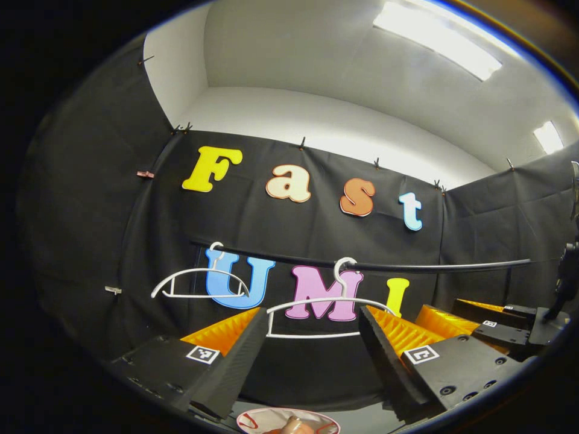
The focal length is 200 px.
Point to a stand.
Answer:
(573, 265)

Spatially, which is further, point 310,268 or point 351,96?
point 351,96

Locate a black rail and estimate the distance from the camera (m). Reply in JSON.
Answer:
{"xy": [441, 267], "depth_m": 0.254}

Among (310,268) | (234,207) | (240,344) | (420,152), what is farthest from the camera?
(420,152)

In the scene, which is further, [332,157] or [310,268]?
[332,157]

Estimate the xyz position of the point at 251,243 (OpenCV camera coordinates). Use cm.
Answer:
(-18.0, 14.3, 89.4)

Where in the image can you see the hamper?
(254, 420)

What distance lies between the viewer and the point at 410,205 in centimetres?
90.6

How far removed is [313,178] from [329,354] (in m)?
1.057

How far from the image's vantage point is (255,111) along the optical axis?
167.7 centimetres

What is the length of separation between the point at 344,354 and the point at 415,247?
2.332ft

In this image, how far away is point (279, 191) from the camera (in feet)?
3.284

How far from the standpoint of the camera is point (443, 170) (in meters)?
1.456

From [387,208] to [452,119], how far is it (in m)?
1.960

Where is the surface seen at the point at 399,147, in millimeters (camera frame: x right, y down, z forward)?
(1062, -790, 1566)

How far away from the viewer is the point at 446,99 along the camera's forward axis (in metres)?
1.206

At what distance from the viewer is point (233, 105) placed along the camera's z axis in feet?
5.624

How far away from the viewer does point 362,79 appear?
1.497 metres

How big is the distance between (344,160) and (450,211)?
720mm

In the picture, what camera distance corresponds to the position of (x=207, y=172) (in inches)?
40.01
